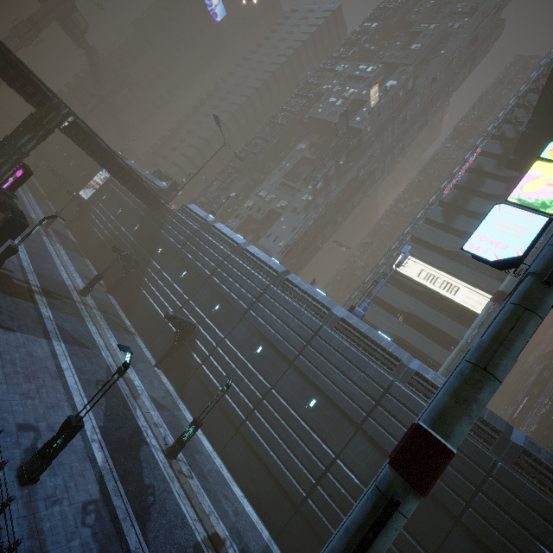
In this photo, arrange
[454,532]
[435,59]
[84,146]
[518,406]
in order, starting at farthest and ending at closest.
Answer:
1. [435,59]
2. [518,406]
3. [84,146]
4. [454,532]

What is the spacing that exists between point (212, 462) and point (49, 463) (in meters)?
11.1

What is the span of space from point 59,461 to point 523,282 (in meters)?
17.1

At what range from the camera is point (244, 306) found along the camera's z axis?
24.2 m

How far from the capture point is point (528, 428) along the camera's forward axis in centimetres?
3662

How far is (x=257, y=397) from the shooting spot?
20.3m

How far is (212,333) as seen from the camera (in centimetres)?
2409

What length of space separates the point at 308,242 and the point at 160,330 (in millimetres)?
30667

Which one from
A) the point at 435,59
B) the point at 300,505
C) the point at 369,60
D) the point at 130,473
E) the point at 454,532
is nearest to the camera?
the point at 130,473

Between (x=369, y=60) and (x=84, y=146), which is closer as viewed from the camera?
(x=84, y=146)

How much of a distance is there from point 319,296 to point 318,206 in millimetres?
25585

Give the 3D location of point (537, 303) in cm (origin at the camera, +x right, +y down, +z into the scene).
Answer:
(591, 62, 625)

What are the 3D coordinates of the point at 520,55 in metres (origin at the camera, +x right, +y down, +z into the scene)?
(66.21, -59.88, 75.00)

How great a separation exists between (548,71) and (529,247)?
50.4 meters

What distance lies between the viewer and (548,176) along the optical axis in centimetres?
808

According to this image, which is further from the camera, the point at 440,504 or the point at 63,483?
the point at 440,504

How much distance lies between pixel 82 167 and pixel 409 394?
5989 centimetres

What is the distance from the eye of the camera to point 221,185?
56.8 metres

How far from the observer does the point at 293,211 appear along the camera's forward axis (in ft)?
152

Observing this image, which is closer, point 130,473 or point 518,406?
point 130,473

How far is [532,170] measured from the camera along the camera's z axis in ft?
27.3

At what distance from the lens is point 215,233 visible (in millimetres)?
30109

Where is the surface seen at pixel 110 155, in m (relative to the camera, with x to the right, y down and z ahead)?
(-17.02, -12.34, 28.30)
